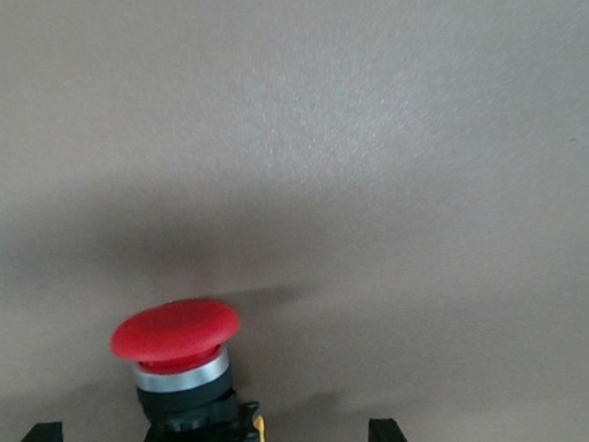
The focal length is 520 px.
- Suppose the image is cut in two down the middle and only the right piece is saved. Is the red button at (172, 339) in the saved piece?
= no
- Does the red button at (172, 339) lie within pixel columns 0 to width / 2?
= yes
